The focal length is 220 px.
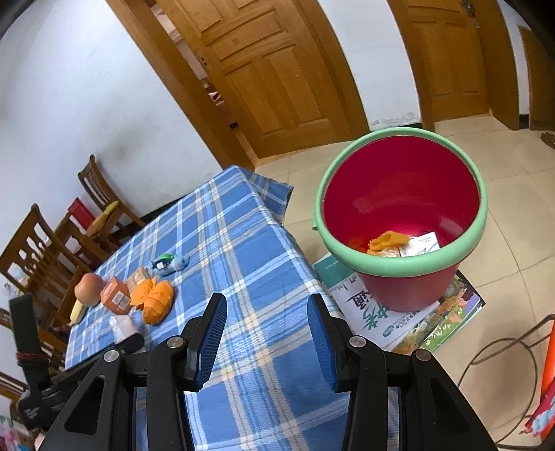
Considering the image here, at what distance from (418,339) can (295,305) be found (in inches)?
12.54

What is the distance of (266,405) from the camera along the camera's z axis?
130mm

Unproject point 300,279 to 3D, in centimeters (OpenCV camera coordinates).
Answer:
(2.2, 5.0, 20.5)

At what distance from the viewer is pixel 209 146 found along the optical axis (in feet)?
4.471

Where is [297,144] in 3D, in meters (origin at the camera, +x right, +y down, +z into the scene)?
(0.153, -0.604, 1.608)

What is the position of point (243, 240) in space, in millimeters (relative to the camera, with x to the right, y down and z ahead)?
(-43, 18, 279)

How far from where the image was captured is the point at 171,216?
44.0 cm

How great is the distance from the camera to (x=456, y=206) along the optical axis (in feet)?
0.932

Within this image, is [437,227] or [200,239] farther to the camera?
[437,227]

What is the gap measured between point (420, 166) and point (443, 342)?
0.325 metres

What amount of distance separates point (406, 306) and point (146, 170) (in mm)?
1817

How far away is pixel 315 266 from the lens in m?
0.544

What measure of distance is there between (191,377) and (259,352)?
0.123 meters

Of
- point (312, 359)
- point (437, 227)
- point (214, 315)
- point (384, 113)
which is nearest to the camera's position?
point (214, 315)

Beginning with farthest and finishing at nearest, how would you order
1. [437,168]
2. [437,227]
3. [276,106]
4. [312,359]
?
[276,106] > [437,227] > [437,168] > [312,359]

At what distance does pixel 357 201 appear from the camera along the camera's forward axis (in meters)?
0.389

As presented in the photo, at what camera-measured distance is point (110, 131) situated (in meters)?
1.239

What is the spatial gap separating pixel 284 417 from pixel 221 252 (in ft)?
0.680

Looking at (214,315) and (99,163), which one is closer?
(214,315)

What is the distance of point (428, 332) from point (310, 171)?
3.920ft

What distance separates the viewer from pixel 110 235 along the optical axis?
6.060ft

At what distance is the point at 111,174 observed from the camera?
1521 mm
